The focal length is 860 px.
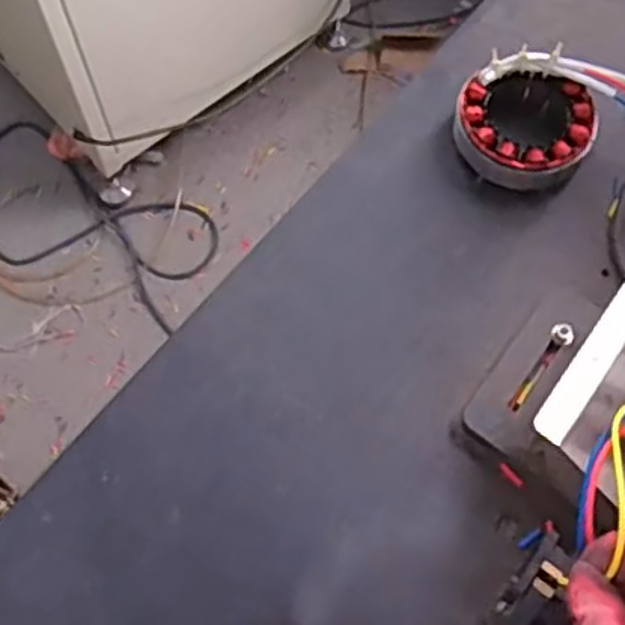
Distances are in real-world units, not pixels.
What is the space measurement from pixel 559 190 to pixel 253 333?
0.22 metres

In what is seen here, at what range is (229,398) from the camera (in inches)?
19.85

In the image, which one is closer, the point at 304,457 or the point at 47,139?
the point at 304,457

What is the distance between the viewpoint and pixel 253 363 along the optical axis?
1.678 ft

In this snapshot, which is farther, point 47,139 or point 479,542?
point 47,139

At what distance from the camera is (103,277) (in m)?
1.38

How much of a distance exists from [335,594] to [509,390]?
0.14 m

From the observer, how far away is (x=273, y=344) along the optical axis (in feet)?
1.69

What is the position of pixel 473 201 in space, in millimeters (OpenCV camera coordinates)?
(105, -74, 556)

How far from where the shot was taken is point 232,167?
4.854 feet

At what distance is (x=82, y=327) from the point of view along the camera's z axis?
53.63 inches

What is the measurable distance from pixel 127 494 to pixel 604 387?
0.26m

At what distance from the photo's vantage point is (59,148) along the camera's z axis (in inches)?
57.07

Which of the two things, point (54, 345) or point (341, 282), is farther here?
point (54, 345)

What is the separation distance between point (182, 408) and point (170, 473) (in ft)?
0.12

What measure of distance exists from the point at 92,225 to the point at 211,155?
233 millimetres

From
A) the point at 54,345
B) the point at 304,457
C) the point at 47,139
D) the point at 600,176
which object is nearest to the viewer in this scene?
the point at 304,457

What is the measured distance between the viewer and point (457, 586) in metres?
0.47

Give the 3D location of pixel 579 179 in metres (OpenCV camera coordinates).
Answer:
(0.174, -0.087, 0.553)

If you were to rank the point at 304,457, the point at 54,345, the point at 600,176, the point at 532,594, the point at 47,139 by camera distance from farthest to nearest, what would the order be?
the point at 47,139
the point at 54,345
the point at 600,176
the point at 304,457
the point at 532,594

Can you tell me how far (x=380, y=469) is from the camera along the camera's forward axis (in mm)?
491

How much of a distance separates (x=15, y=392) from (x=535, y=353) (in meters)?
1.00

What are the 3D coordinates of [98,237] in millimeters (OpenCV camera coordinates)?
(-356, -128, 1418)
